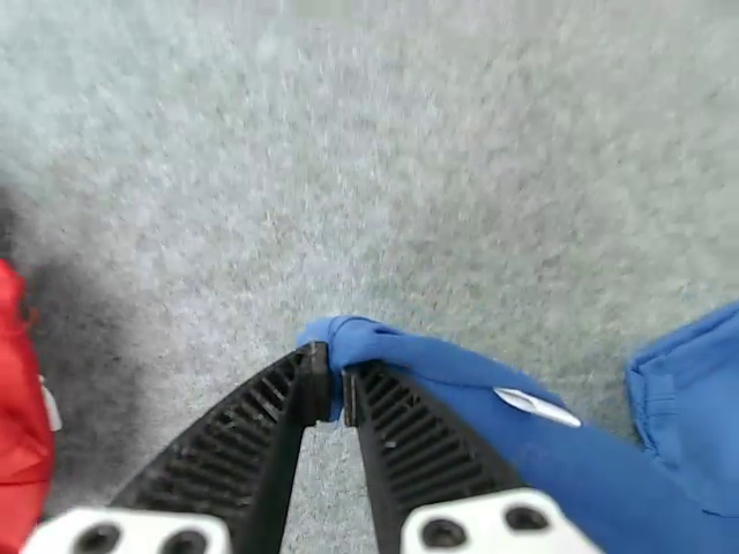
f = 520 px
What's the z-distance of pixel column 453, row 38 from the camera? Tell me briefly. The depth is 27.2 centimetres.
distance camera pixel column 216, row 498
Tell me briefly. The camera is 8.1 centimetres from pixel column 216, row 498.
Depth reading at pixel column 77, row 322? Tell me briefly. About 23.5 centimetres.
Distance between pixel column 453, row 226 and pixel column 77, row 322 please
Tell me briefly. About 17.8 centimetres.
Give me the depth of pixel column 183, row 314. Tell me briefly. Close to 23.9 centimetres.
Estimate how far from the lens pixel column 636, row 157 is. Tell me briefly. Pixel column 636, row 157 sits about 27.0 centimetres away.
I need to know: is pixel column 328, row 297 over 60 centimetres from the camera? No
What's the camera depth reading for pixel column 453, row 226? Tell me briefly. Roughly 25.6 centimetres from the viewpoint.
